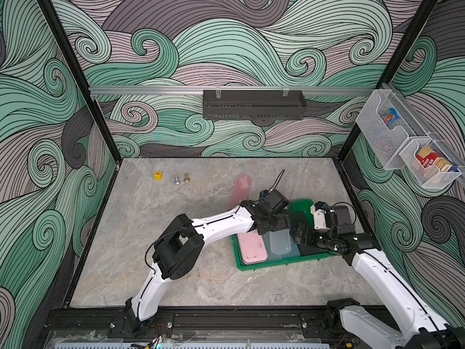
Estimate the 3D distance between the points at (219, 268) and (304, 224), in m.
0.350
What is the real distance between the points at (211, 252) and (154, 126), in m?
0.650
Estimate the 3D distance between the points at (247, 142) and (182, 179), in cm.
38.5
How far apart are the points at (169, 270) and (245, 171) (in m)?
0.750
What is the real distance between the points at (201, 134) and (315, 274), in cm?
78.6
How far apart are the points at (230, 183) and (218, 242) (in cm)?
30.6
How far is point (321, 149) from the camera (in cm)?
124.1
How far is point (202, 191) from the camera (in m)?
1.102
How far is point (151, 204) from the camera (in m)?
1.057
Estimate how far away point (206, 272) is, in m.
0.859
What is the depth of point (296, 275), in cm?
85.3
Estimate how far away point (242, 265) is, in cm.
85.1
